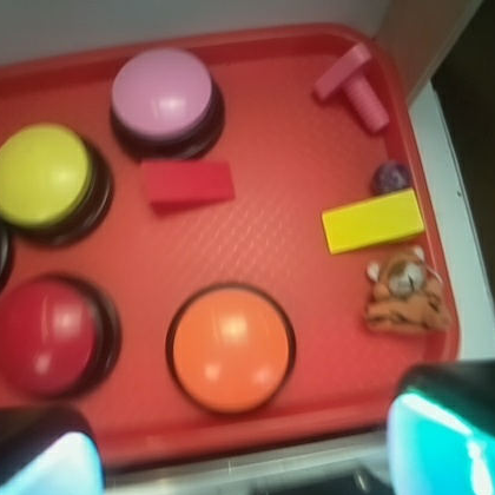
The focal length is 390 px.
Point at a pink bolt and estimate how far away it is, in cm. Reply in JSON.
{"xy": [345, 76], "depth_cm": 28.0}
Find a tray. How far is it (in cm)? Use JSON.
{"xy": [302, 156], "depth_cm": 29.5}
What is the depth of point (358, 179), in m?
0.293
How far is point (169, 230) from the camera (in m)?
0.282
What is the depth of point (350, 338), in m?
0.273
